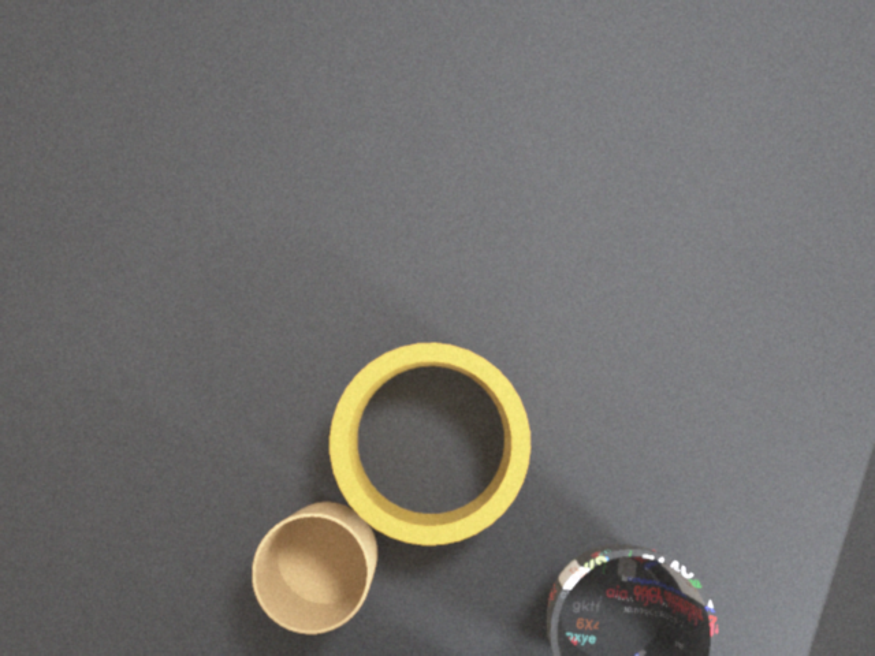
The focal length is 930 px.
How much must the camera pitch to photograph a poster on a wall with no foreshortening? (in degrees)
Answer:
85
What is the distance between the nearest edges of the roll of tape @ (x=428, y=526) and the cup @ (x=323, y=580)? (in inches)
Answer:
0.2
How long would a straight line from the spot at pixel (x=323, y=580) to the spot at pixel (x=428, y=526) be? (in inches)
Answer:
3.0
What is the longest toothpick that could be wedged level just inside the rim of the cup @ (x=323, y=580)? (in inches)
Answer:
2.0
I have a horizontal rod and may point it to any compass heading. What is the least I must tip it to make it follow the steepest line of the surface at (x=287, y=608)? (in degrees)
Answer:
89
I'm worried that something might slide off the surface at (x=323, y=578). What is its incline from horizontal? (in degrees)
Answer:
0
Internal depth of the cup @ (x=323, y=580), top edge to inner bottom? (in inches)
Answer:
2.1
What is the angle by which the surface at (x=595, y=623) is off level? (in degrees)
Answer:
0
